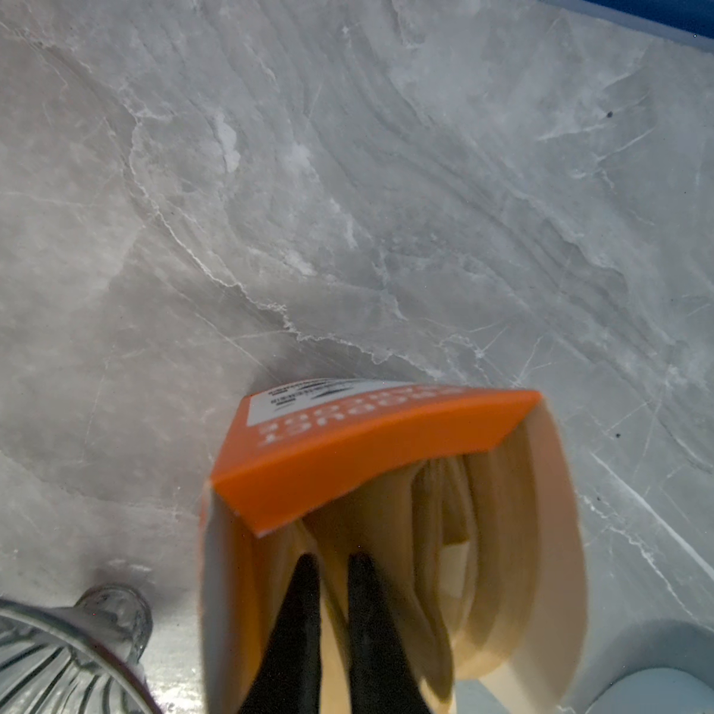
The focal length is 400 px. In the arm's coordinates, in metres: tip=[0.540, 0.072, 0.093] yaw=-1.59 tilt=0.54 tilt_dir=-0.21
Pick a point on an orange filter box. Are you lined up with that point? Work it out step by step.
Orange filter box: at (316, 435)
Going straight down, the gripper lands at: (316, 484)
Gap right in the image ~ -0.008 m
Gap up in the image ~ 0.035 m
Image right, in the arm's axes = (cos(yaw), sin(yaw)) = (cos(-1.59), sin(-1.59)) = (-0.019, -1.000)
Image up, in the arm's axes = (-sin(yaw), cos(yaw)) = (1.000, -0.019)
Move = gap right * image right + gap up * image up = -0.008 * (-0.019, -1.000) + 0.035 * (1.000, -0.019) = (0.035, 0.007) m
Goal = tip + move = (0.540, 0.072) + (0.035, 0.007) = (0.575, 0.079) m
Length of the move = sqrt(0.035**2 + 0.007**2) = 0.036 m
Lined up (within 0.02 m)? 0.036 >= 0.02, so no
